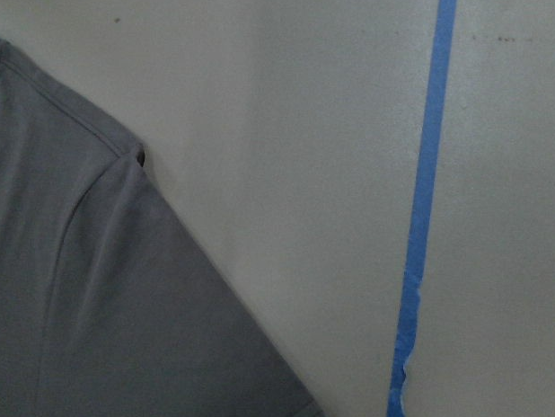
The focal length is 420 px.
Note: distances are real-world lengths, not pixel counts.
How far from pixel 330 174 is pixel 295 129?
3.5cm

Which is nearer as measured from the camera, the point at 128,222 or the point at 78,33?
the point at 128,222

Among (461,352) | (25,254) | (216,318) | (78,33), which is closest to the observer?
(461,352)

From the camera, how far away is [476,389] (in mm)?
206

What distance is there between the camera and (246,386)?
0.735 ft

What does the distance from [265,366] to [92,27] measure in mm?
245

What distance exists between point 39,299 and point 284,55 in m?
0.21

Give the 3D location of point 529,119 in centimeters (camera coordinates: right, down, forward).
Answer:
(13.8, -4.8, 22.6)

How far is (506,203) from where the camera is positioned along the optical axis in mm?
219

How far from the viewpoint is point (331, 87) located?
9.72 inches

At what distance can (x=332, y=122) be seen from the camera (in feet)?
0.80

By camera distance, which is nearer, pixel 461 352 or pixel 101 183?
pixel 461 352

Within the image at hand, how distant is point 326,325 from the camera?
0.22 metres

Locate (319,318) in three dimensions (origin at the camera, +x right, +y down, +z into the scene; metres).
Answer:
(0.023, 0.059, 0.224)

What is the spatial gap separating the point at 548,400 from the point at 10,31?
0.40m

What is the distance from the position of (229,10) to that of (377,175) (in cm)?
14.3

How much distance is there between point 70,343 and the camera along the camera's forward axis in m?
0.24

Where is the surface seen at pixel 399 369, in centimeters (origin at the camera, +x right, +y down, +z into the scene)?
(6.3, 8.3, 21.4)

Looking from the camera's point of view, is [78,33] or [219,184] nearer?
[219,184]

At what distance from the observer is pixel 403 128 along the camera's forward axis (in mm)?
236

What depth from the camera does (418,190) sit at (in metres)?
0.23

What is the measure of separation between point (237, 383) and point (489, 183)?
0.17 metres

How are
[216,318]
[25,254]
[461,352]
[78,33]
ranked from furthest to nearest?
[78,33] → [25,254] → [216,318] → [461,352]
